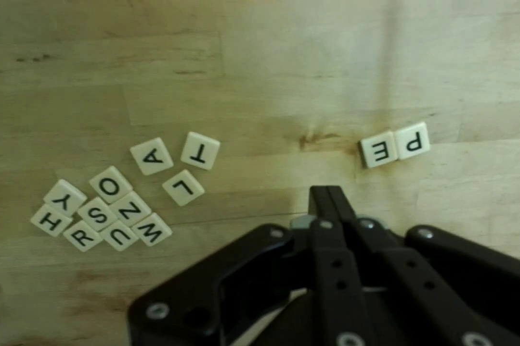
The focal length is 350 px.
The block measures 2.0 centimeters across.
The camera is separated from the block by 20.3 centimeters.
